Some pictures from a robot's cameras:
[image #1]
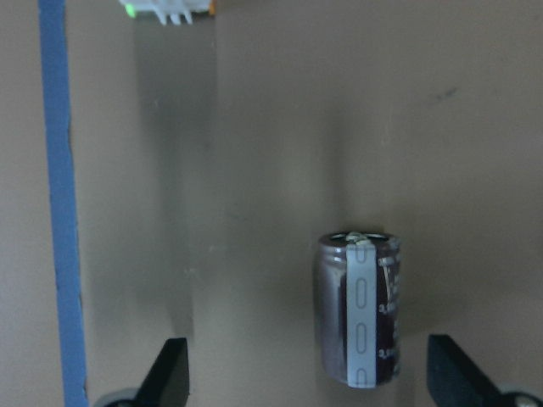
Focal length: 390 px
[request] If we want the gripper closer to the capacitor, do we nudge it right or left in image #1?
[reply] Right
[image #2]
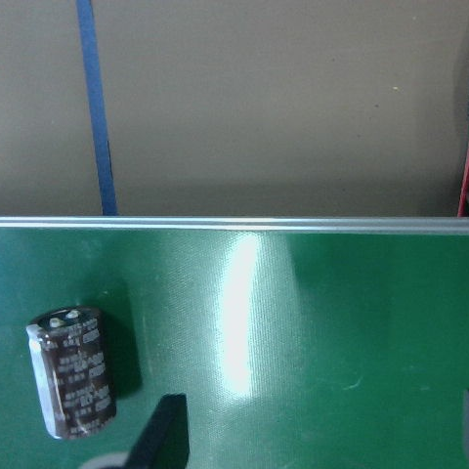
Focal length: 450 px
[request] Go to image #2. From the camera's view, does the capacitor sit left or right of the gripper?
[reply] Left
